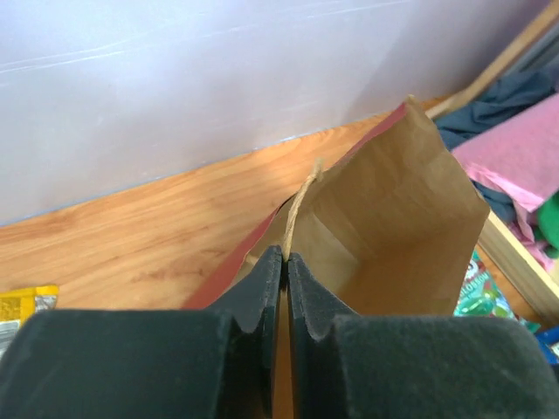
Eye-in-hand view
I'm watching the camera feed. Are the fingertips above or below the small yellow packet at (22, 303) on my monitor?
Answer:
The fingertips appear above the small yellow packet at (22, 303) in the picture.
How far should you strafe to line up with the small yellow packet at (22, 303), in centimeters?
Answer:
Best guess: 30.5 cm to the left.
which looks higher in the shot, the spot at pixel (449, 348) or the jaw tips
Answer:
The jaw tips are higher in the shot.
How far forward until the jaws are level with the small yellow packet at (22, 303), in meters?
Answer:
0.081 m in the pointing direction.
